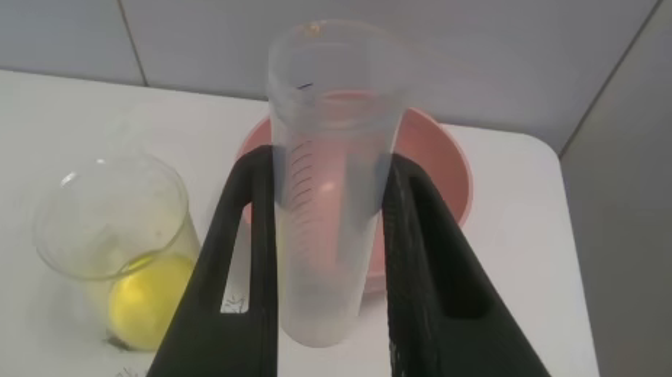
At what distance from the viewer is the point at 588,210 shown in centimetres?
50.4

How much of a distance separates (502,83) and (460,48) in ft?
0.16

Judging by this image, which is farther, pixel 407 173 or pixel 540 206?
pixel 540 206

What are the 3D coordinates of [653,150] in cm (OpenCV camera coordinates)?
(27.2, -3.3, 43.2)

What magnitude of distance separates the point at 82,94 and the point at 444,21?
0.34 metres

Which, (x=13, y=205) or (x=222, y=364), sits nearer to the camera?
(x=222, y=364)

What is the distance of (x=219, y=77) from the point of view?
432 mm

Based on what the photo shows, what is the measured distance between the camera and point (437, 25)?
36.6 centimetres

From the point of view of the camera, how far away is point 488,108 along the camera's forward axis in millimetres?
421

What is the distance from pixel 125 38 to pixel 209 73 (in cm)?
8.1

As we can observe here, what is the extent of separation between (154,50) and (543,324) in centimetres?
38.3

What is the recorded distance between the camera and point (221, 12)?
378 millimetres

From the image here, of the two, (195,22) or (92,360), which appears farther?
(195,22)

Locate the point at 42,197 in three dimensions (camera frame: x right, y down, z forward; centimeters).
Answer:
(-24.0, 0.8, 36.3)

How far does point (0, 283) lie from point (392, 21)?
349 millimetres

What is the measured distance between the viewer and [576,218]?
517 millimetres

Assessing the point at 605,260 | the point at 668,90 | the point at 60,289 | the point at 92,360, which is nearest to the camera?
the point at 92,360

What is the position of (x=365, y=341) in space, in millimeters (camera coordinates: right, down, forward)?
(18, 100, 310)

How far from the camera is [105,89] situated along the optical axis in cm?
44.7

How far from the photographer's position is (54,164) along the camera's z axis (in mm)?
384

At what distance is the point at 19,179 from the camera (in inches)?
14.68

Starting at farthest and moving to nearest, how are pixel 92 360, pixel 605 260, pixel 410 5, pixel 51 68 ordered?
pixel 605 260 > pixel 51 68 > pixel 410 5 > pixel 92 360

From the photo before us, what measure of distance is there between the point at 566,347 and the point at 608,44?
0.22m
